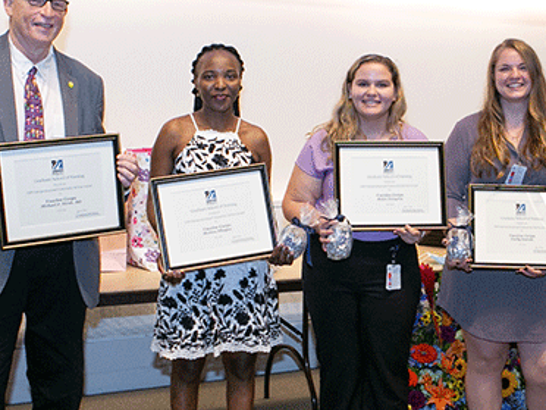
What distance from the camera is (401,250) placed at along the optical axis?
2.93m

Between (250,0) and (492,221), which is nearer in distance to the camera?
(492,221)

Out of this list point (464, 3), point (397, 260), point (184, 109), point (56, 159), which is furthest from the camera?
point (464, 3)

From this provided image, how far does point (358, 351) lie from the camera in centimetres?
297

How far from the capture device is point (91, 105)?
101 inches

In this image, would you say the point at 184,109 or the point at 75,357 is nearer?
the point at 75,357

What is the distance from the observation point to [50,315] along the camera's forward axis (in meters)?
2.48

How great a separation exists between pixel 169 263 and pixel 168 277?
0.07 metres

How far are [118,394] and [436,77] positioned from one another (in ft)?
10.9

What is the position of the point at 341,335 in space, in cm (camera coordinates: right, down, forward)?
(27, 52, 293)

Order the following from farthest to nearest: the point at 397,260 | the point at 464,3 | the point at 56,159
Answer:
the point at 464,3, the point at 397,260, the point at 56,159

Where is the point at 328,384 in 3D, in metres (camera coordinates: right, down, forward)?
(0.22, 0.73, 3.00)

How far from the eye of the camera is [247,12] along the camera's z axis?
16.0 feet

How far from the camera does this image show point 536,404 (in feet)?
10.5

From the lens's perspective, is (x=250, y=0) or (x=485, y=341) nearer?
(x=485, y=341)

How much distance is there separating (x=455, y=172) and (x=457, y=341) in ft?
3.60

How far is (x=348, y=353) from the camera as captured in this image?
2.94m

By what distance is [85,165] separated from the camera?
2.39m

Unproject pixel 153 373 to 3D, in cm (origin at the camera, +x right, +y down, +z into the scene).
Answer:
(-79, 112, 477)

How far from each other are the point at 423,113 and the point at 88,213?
3.75m

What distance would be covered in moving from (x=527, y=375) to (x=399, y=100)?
1291 millimetres

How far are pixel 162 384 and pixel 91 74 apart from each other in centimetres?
278

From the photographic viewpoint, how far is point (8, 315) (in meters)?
2.40
